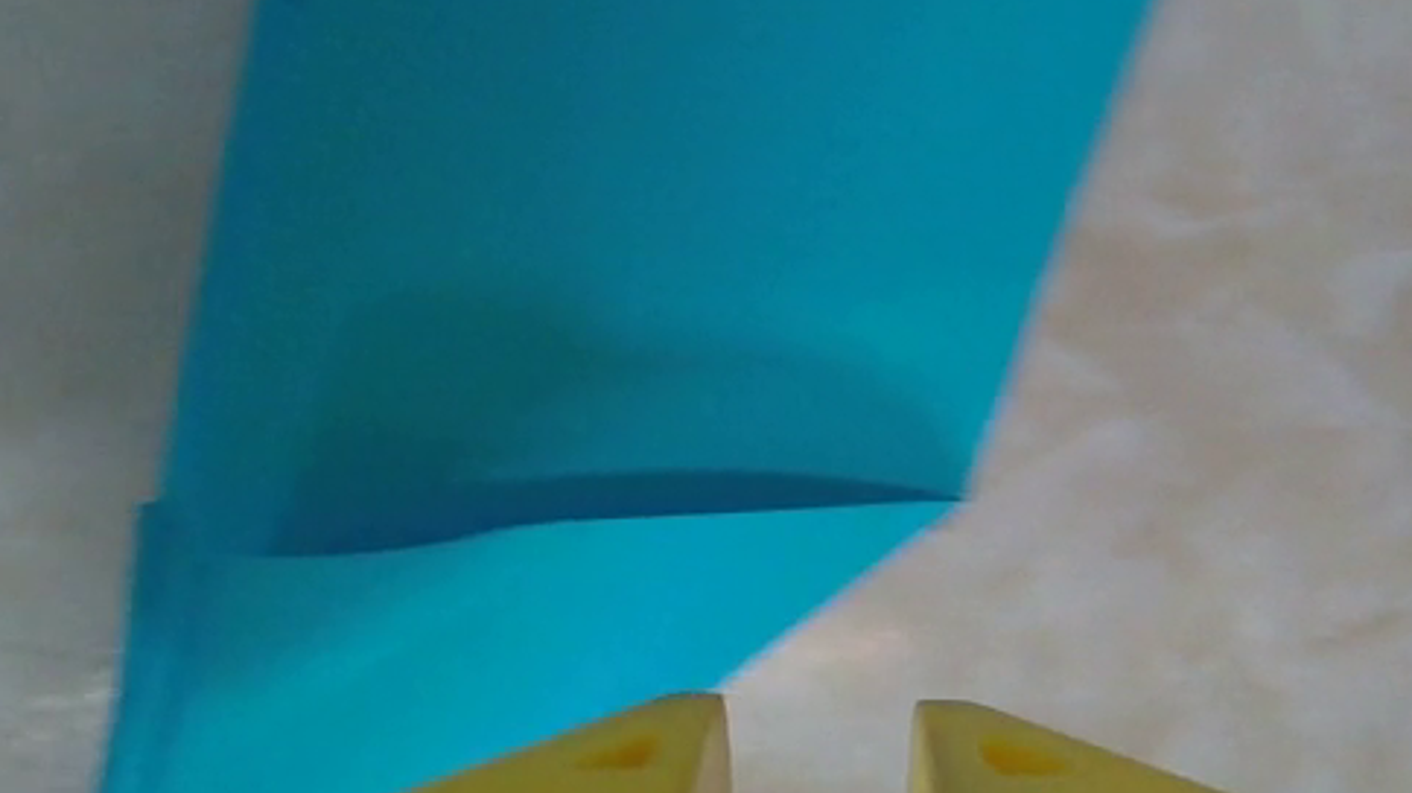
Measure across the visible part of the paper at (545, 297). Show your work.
Physical span ≈ 9.5 cm
Edge pixels: (226, 174), (969, 462)
Apparent span = √((969 - 226)² + (462 - 174)²) = 797 px
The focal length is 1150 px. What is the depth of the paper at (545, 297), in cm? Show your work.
Distance = focal length × physical span / apparent span = 1150 × 9.5 / 797 = 13.7 cm
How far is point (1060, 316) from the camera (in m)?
0.155
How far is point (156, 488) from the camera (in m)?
0.117
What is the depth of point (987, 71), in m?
0.142
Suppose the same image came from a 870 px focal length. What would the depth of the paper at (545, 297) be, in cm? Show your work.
Distance = focal length × physical span / apparent span = 870 × 9.5 / 797 = 10.4 cm
